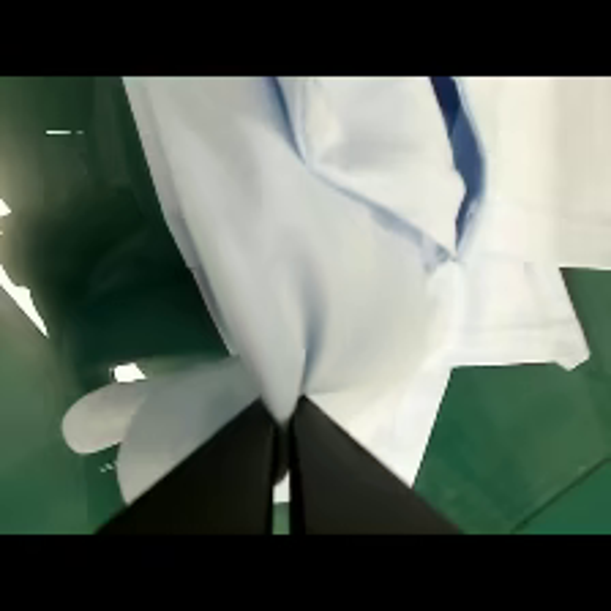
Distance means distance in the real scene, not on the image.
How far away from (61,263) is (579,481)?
321 mm

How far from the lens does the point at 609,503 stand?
0.40 metres

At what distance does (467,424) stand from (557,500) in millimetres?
90

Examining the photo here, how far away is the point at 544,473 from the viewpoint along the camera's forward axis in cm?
37.8

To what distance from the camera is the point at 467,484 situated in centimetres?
36.3

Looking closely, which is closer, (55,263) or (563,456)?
(55,263)

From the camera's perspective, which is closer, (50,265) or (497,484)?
(50,265)

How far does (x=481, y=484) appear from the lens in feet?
1.20

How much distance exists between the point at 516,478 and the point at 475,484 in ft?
0.09

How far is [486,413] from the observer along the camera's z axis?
0.35m

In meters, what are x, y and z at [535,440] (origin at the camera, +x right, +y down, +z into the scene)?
(0.142, 0.070, 0.370)

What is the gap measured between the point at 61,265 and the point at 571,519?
1.086ft

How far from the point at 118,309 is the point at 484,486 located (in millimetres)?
235

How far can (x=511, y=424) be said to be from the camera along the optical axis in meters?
0.36

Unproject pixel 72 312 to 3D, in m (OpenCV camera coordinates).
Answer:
(-0.077, -0.001, 0.238)

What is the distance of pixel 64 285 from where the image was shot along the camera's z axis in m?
0.23

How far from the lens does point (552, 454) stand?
377mm

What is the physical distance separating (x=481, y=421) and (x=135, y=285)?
8.21 inches

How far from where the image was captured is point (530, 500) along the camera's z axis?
0.38m

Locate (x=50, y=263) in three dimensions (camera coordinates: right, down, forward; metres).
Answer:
(-0.082, -0.019, 0.230)
